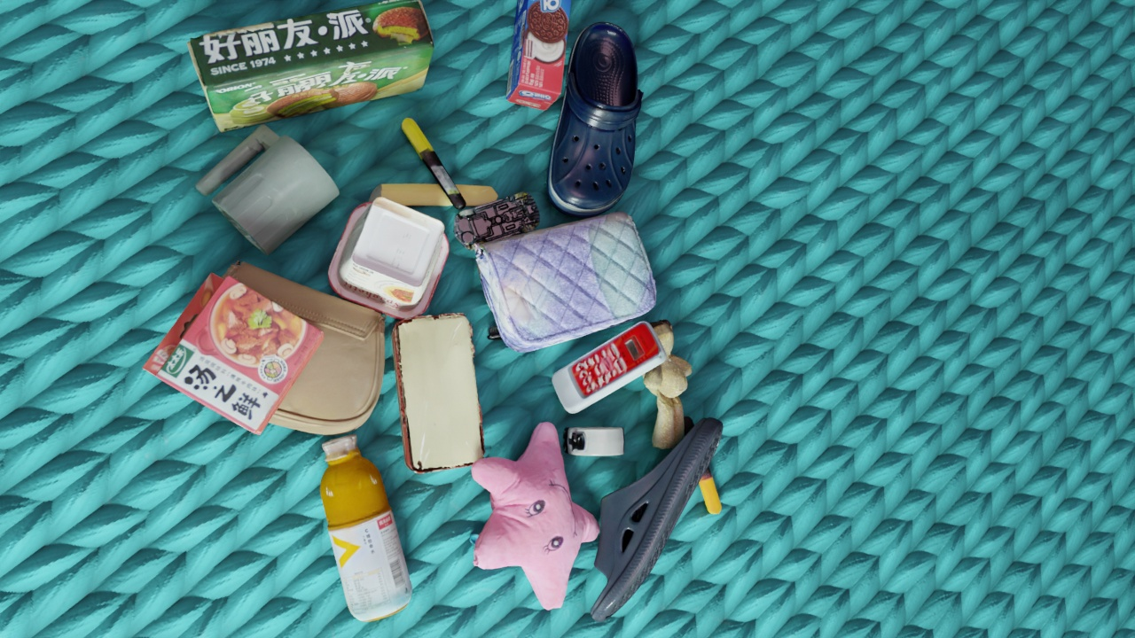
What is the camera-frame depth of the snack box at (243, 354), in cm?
76.5
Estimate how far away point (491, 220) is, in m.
0.940
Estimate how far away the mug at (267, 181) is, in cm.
87.1
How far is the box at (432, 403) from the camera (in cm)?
89.1
